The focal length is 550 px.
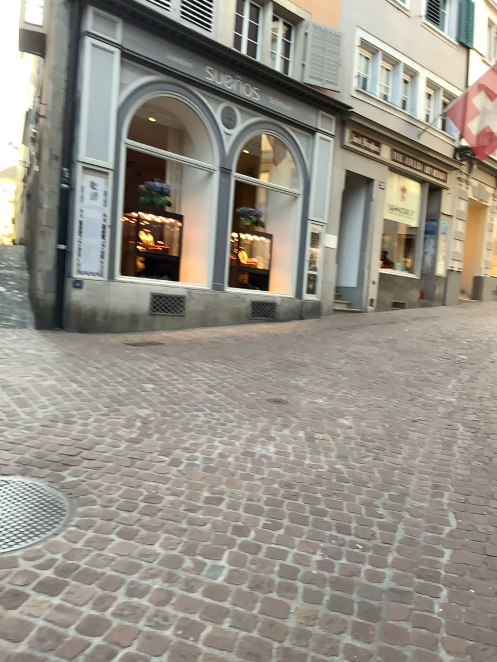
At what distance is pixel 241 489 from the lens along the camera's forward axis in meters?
2.89

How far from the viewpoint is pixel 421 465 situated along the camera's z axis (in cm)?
344

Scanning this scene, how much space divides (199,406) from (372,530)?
1.88 meters

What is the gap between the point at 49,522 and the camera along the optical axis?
2.38 metres

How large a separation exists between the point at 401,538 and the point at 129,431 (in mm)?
1757

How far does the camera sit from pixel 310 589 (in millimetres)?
2111

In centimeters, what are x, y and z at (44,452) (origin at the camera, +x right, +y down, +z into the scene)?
(-112, 71, 306)

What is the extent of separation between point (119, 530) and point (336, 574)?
0.93 m

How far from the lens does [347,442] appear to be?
3740mm

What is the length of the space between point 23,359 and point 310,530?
11.0 feet

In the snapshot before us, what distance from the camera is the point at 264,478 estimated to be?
304cm

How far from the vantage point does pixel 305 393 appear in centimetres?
485

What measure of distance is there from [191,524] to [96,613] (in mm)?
683

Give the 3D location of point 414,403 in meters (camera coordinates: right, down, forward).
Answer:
(1.45, 0.70, 4.85)

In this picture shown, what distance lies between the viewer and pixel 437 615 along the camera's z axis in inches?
79.9

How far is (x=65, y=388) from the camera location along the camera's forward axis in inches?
167

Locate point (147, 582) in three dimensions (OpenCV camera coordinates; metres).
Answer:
(-0.37, 0.95, 2.05)
